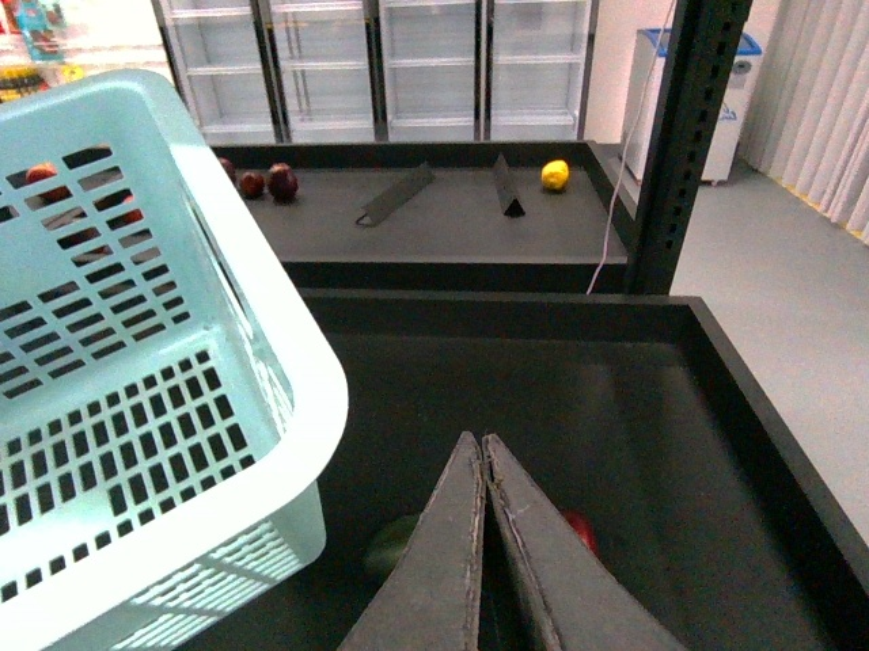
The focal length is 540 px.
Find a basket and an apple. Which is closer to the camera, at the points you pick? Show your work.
Basket: pixel (173, 387), depth ≈ 40.1 cm
Apple: pixel (281, 179), depth ≈ 130.7 cm
Depths: 40.1 < 130.7
Closer: basket
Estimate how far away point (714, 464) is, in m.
0.62
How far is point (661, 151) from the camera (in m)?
0.71
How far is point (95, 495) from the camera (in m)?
0.36
